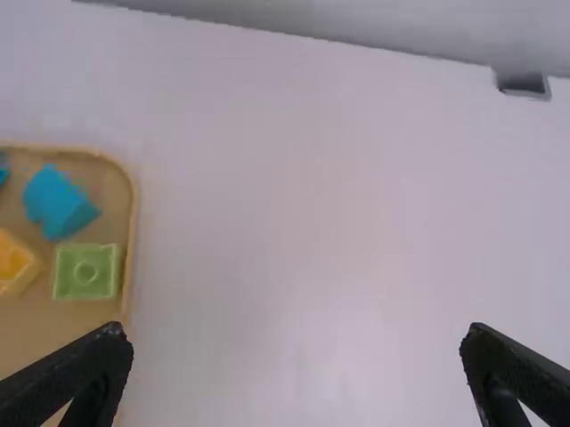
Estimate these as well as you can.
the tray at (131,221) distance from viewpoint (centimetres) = 23.7
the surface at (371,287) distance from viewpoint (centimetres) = 27.1
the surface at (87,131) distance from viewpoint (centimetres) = 25.0
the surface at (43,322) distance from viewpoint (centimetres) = 21.6
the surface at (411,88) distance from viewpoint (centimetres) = 32.6
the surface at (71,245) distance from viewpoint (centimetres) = 22.8
